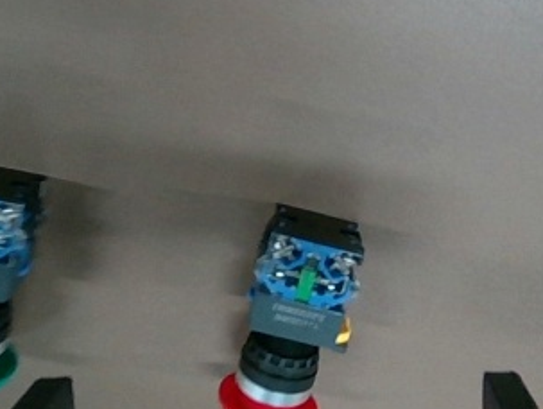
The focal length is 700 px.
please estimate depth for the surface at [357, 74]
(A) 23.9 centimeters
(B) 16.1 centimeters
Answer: A
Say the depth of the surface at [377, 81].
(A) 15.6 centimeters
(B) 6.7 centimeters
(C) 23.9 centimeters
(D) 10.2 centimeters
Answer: C
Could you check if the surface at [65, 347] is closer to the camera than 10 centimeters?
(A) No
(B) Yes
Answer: A
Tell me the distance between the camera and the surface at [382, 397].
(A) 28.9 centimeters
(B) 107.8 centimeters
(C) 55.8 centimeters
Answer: A
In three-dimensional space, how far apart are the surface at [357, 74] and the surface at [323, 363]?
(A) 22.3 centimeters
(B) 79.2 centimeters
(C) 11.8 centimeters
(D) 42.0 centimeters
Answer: C
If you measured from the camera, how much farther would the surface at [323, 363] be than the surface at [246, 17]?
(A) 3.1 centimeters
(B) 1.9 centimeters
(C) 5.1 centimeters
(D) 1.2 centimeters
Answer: C
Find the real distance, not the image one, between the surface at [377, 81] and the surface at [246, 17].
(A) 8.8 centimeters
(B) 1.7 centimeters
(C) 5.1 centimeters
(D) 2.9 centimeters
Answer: C
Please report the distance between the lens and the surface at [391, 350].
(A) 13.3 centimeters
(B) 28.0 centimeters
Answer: B
